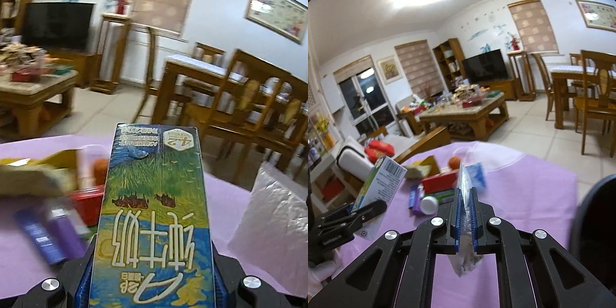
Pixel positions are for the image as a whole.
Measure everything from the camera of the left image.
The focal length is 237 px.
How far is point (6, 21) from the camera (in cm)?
265.3
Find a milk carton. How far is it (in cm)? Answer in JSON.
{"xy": [153, 243], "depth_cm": 8.0}
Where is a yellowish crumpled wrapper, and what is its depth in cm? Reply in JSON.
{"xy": [23, 179], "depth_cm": 25.1}
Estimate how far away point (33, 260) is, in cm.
20.9
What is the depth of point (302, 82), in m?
1.258
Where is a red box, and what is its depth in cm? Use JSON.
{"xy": [90, 203], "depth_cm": 24.1}
